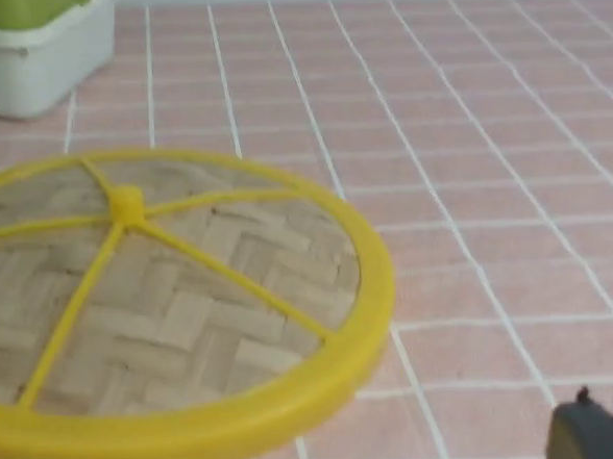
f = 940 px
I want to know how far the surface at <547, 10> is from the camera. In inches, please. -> 29.5 in
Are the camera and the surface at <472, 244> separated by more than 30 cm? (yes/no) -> yes
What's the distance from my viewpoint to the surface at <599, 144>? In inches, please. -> 21.5 in
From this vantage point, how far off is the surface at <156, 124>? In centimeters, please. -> 55.7 cm
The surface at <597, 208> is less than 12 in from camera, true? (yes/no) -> no
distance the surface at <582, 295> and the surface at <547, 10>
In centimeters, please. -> 39.5 cm
